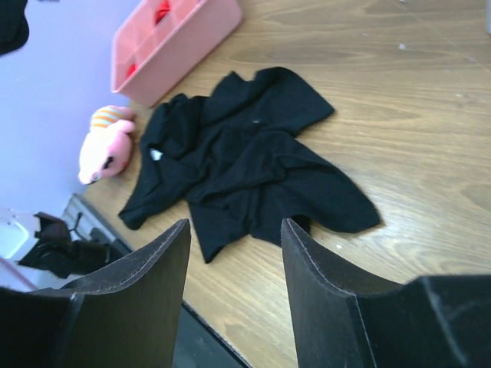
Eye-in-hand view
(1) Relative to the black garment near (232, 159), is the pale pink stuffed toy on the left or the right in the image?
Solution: left
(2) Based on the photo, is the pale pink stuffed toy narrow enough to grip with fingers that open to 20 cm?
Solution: Yep.
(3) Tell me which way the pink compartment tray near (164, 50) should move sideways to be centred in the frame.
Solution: right
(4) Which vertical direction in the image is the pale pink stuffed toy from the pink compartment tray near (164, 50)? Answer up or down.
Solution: down
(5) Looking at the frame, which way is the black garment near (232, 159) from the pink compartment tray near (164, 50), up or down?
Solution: down
